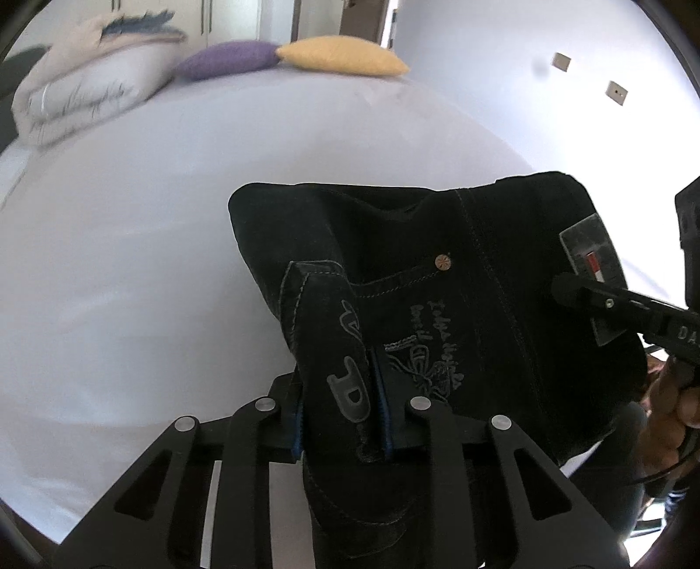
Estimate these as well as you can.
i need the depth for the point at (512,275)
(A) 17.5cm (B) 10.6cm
A
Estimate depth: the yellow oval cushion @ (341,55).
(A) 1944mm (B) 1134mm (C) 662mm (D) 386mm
C
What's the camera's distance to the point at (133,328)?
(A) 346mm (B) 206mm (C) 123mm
B
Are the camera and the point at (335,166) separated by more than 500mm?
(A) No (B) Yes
A
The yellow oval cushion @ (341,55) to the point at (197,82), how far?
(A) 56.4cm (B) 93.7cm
A
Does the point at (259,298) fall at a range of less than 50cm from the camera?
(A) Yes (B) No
A
